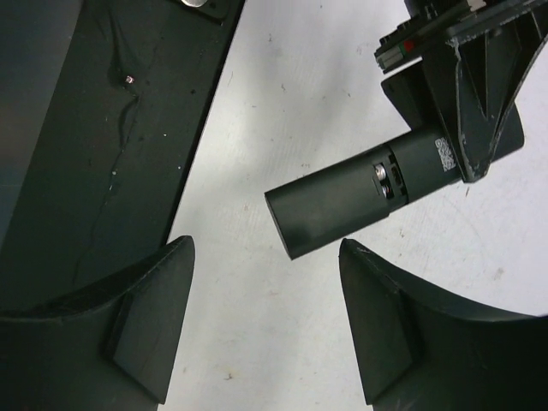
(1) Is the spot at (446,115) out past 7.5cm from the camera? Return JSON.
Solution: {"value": true}
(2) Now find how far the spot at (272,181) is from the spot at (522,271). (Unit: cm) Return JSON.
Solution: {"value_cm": 39.3}
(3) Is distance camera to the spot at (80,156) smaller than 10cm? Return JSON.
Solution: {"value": false}
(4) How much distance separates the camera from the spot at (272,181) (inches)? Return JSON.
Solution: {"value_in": 14.5}
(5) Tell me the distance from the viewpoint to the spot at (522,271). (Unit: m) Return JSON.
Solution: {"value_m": 0.477}
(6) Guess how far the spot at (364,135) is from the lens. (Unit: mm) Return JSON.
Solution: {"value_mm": 394}
